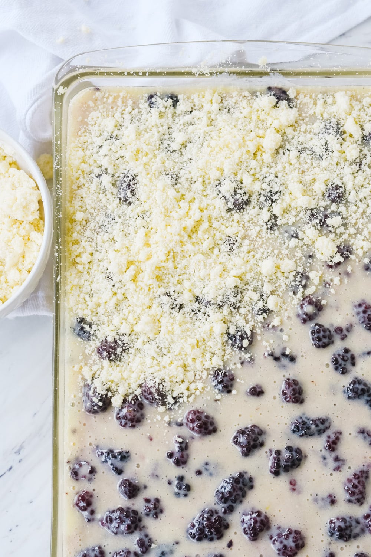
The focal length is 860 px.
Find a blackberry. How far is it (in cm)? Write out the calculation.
Pixel: (233, 491)
Endpoints: (220, 505), (246, 473)
Span in pixels = sqrt((246 - 220)^2 + (505 - 473)^2) = 41 px
Physical span ≈ 2.6 cm
Distance = focal length * physical span / span in pixels = 860 * 2.6 / 41 = 54.5 cm
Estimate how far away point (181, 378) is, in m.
0.532
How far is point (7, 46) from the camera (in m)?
0.592
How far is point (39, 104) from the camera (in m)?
0.577
